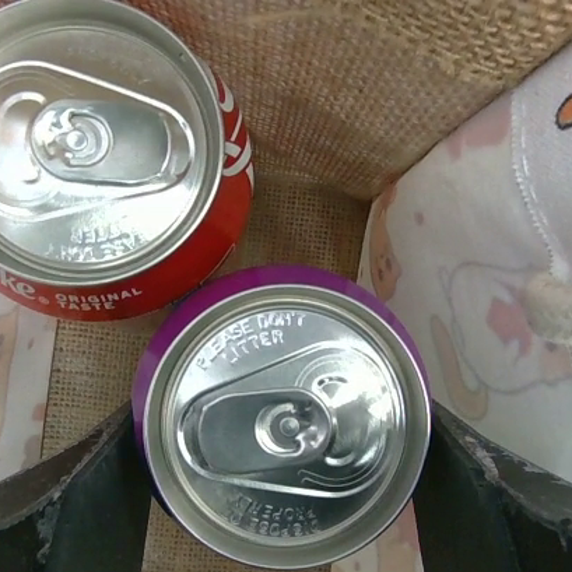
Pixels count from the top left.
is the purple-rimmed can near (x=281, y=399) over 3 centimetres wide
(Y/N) Y.
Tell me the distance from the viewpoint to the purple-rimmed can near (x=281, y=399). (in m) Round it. 0.10 metres.
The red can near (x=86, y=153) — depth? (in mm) 95 millimetres.
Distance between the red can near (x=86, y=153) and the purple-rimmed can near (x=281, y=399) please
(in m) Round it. 0.06 metres.
